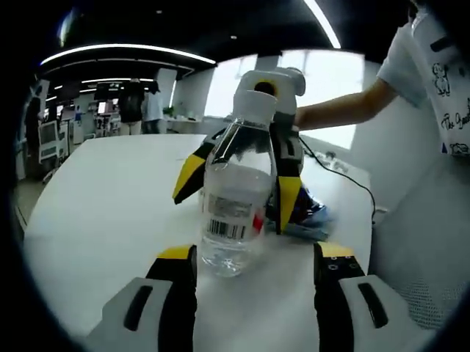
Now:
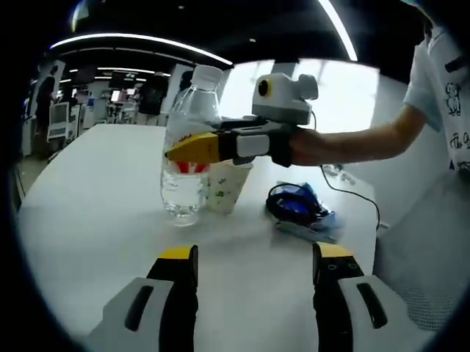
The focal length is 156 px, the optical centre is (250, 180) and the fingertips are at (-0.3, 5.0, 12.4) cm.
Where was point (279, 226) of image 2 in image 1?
[271, 226]
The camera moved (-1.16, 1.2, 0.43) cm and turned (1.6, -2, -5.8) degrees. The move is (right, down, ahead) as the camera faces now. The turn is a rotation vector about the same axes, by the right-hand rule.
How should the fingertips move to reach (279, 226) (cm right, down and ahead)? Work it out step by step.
Same point in image 1: (271, 226)
Lens distortion: small
Corrected for the turn = (271, 226) rotated by (-1.6, 2, 5.8) degrees = (272, 233)
Disparity in x = 272 - 279 = -7 px, too small to triangulate
Depth by eye ≈ 23.2 cm
Right of the camera ≈ 4.5 cm
Down from the camera ≈ 7.1 cm
From the fingertips = (right, down, depth) - fingertips = (4.5, 7.1, 23.2) - (-0.3, 5.0, 12.4) = (4.8, 2.1, 10.8) cm
Is that point where the fingertips would close? no
